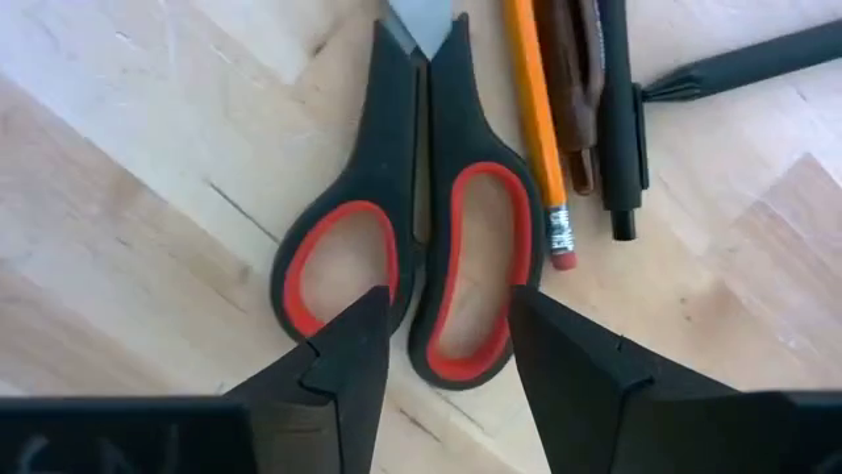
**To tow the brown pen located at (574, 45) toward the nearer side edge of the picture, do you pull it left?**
No

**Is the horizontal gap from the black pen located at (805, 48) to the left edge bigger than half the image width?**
Yes

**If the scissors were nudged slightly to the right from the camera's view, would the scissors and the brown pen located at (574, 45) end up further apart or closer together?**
Closer together

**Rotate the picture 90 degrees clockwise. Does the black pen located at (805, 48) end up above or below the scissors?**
Below

